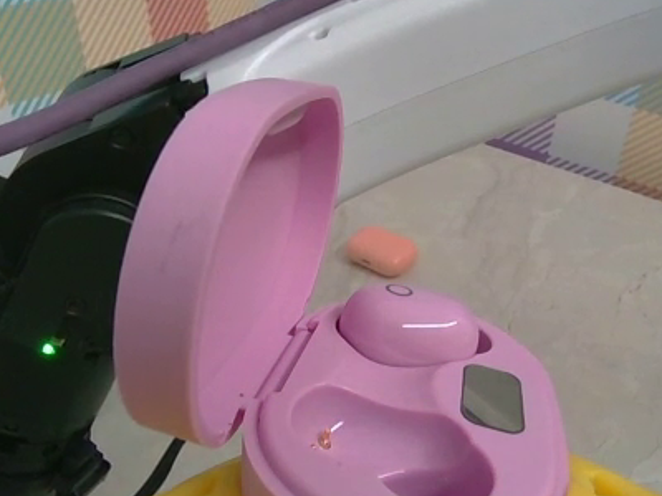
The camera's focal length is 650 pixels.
- If the seated earbud at pixel (398, 326) is dragged toward the lid at pixel (191, 301), which side of the seated earbud at pixel (398, 326) trails, left or right?
= right
- If the arm must approach the lid at pixel (191, 301) from the side without crossing over the seated earbud at pixel (398, 326) in the image, should it come from the left or right?
= left
